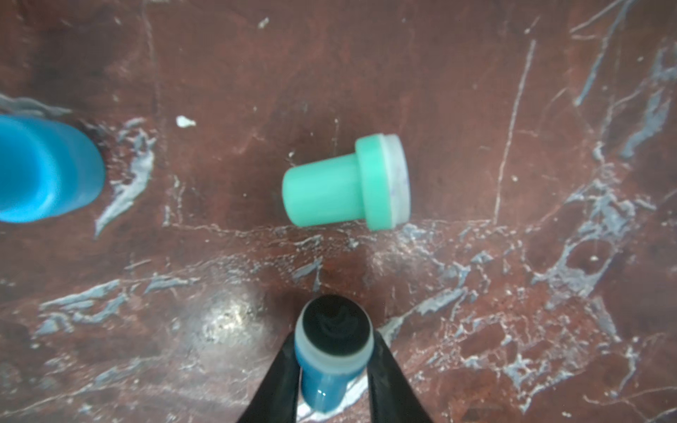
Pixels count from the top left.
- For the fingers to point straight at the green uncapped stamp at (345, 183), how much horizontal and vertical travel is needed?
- right by 0.3 cm and up by 6.4 cm
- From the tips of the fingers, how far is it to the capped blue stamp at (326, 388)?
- about 2.0 cm
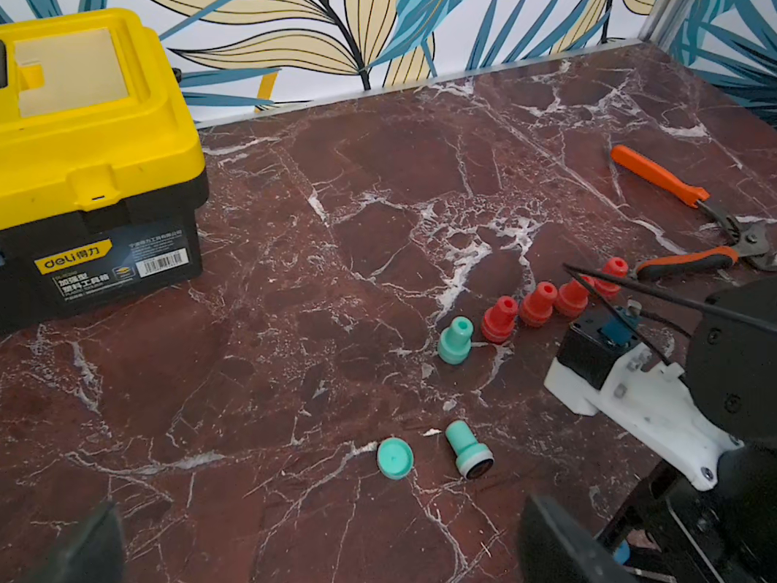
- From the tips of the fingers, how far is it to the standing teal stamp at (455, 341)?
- about 33.3 cm
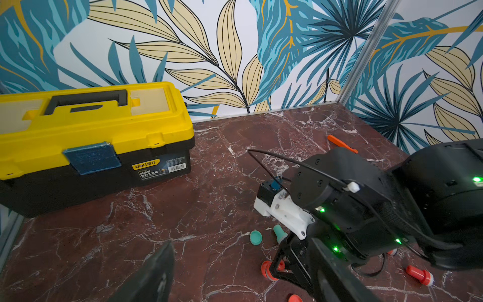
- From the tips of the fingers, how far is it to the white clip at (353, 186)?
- about 11.1 cm
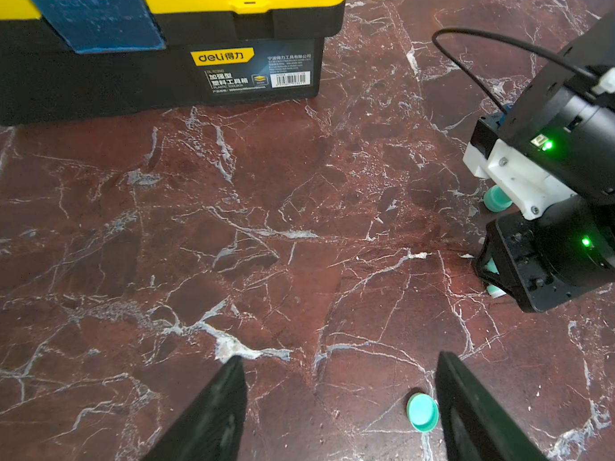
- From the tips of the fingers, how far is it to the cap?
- about 22.5 cm
